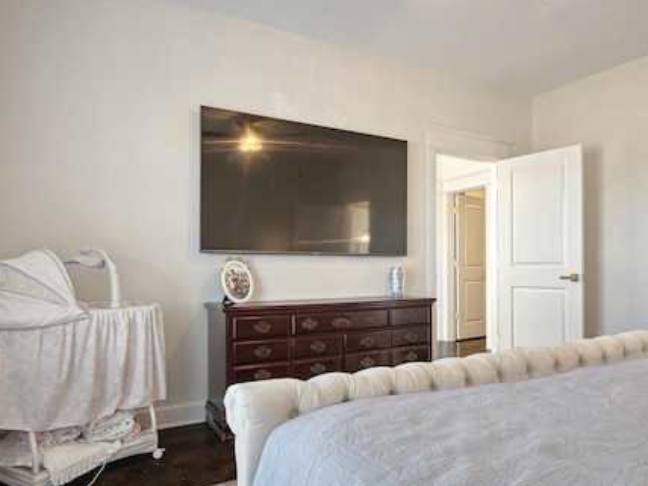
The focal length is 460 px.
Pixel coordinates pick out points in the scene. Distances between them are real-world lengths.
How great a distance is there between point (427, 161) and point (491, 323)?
2.04 m

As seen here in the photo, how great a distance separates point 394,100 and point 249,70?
1.23m

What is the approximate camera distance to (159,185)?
3045 mm

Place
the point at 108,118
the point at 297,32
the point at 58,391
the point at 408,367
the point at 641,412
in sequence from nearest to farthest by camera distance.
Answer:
the point at 641,412, the point at 408,367, the point at 58,391, the point at 108,118, the point at 297,32

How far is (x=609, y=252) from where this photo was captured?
3.90m

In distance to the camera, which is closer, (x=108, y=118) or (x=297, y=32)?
(x=108, y=118)

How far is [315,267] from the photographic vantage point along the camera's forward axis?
137 inches

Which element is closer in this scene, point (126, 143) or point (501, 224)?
point (126, 143)

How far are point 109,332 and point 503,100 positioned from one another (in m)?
3.99

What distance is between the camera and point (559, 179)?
3855 mm

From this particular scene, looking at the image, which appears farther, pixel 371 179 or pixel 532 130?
pixel 532 130

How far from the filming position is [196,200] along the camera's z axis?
313cm

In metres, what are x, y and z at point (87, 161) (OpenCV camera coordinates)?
(-1.38, -0.47, 2.88)

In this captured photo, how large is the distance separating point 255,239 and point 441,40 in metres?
2.03

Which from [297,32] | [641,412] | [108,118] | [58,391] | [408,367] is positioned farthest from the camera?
[297,32]

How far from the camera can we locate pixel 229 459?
2442 millimetres

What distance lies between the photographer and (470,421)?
1036mm

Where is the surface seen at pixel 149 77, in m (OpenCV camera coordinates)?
(-1.08, -1.02, 3.06)

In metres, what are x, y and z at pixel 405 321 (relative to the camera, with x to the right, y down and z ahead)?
(0.58, 0.56, 3.24)

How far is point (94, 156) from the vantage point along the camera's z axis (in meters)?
2.90

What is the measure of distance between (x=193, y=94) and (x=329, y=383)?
8.20 ft

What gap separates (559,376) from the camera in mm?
1439

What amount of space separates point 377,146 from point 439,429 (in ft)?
9.88
